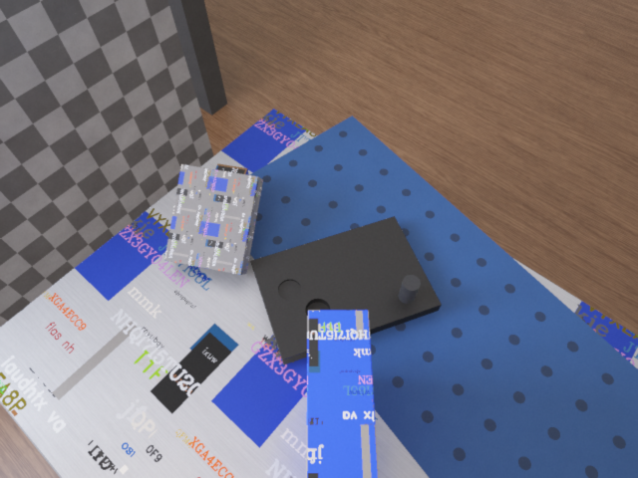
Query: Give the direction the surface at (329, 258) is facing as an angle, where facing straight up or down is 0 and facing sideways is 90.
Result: Approximately 0°
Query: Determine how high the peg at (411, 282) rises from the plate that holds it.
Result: Approximately 4 centimeters
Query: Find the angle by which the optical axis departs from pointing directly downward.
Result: Approximately 31°
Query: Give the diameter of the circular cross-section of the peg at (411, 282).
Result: Approximately 2 centimeters
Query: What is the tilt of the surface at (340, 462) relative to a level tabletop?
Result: Approximately 0°
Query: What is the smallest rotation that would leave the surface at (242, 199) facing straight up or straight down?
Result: Approximately 30°
